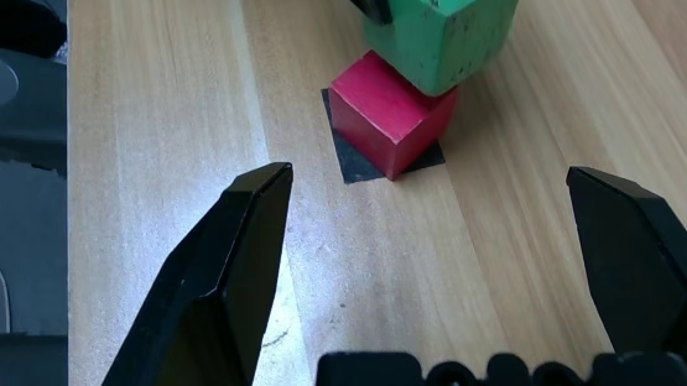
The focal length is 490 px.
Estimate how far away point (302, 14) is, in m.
0.269
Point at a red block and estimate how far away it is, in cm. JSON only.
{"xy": [384, 115], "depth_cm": 20.0}
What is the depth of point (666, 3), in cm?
27.6
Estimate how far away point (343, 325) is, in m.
0.198
